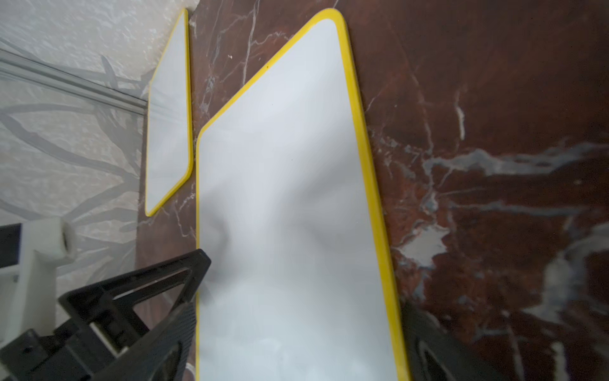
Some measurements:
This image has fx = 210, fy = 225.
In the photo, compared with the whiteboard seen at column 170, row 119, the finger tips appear lower.
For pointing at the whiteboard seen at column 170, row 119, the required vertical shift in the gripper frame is up.
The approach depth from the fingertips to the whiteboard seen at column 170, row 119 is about 31 cm.
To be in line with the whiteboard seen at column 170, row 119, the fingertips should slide 22 cm left.
